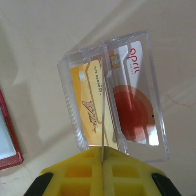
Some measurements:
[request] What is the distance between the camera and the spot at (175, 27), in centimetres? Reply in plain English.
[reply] The spot at (175, 27) lies at roughly 17.3 cm from the camera.
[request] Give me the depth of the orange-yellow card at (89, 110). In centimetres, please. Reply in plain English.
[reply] Measured from the camera, the orange-yellow card at (89, 110) is 15.7 cm away.
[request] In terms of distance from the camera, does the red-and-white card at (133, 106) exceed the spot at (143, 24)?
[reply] no
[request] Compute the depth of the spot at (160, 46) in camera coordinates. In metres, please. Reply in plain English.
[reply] The spot at (160, 46) is at a depth of 0.176 m.
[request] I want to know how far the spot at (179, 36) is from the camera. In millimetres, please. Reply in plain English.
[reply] From the viewpoint of this photo, the spot at (179, 36) is 174 mm away.
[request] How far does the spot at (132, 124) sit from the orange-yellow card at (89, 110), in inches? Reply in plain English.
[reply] The orange-yellow card at (89, 110) and the spot at (132, 124) are 1.7 in apart.
